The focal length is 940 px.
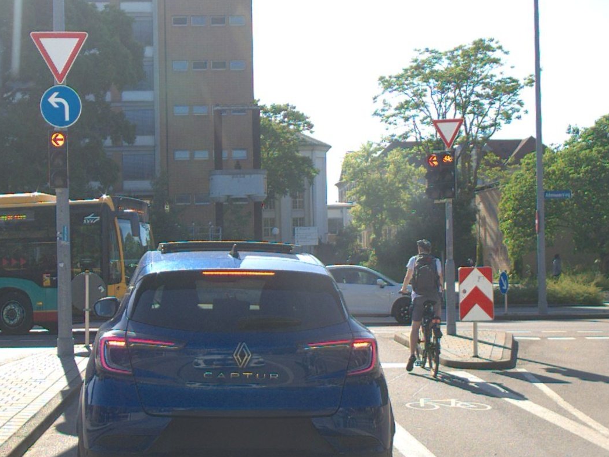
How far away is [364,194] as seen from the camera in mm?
80495

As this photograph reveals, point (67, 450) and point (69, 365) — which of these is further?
point (69, 365)

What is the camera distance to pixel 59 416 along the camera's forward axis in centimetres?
866

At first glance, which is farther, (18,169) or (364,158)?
(364,158)

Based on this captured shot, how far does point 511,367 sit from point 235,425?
9158mm

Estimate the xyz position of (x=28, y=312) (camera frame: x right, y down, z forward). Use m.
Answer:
(-6.15, 1.78, 20.48)

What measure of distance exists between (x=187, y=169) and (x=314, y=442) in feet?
247

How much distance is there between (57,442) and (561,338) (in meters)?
11.9

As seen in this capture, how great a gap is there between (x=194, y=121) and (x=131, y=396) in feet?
248

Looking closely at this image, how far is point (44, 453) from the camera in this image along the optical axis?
23.3ft

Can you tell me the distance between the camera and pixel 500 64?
71391 mm

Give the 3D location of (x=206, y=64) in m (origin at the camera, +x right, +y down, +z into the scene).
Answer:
(-8.33, -13.33, 79.75)

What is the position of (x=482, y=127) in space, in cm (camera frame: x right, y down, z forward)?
(1248, -677, 6743)

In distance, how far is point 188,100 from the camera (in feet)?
260

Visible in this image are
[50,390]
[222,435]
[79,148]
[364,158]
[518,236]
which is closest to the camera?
[222,435]

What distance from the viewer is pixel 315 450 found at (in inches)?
191

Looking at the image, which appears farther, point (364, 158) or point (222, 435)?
point (364, 158)

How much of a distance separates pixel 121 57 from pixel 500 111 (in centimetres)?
3075

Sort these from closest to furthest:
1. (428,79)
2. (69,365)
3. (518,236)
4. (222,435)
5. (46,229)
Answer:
(222,435) < (69,365) < (46,229) < (518,236) < (428,79)

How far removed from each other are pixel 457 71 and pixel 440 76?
59.9 inches

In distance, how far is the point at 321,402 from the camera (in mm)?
4876

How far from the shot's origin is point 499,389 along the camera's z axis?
36.5 feet

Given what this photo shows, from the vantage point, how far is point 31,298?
67.1 feet
